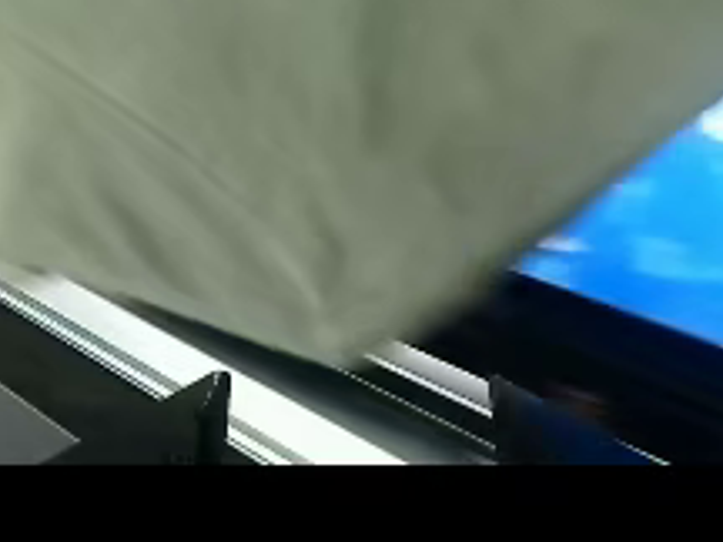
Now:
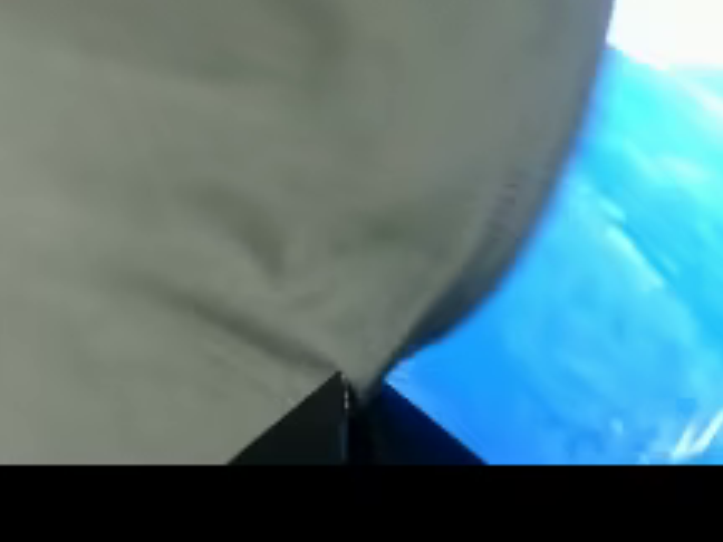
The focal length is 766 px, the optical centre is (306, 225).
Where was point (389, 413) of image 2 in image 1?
on the gripper
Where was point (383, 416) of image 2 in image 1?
on the gripper
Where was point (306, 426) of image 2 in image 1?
on the gripper
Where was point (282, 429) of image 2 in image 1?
on the gripper
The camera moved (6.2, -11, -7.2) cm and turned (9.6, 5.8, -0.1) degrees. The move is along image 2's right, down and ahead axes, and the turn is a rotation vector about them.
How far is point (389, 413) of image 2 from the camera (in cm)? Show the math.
Match in image 1: it moves with the camera, so can't triangulate
Depth ≈ 13.9 cm
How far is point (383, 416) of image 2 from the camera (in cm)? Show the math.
Match in image 1: it moves with the camera, so can't triangulate
Depth ≈ 13.8 cm
